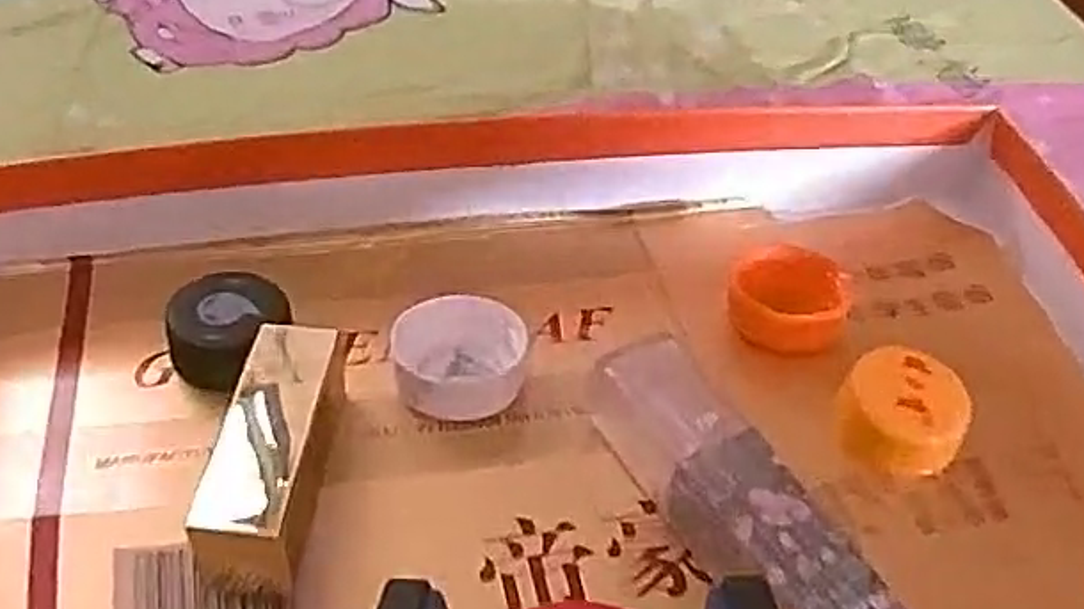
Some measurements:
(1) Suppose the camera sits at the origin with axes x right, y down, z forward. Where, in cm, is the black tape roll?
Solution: (-8.1, -0.2, 23.6)
